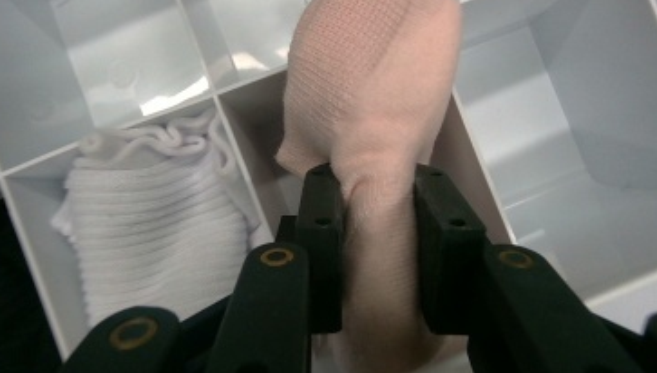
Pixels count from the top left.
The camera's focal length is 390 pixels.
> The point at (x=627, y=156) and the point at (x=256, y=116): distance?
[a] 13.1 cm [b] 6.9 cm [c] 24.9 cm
a
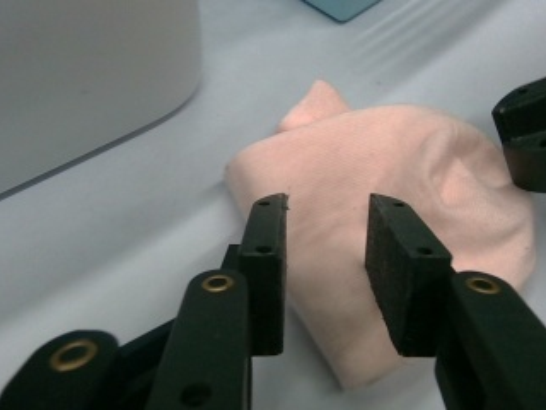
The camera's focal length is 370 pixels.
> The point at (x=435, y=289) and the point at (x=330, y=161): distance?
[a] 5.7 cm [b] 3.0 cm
a
